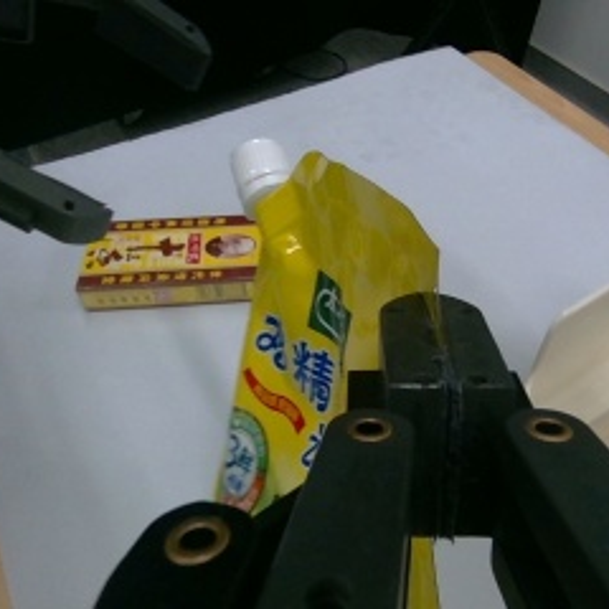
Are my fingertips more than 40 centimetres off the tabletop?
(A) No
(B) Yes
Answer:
A
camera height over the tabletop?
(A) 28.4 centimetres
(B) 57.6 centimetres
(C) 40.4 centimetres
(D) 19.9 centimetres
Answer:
A
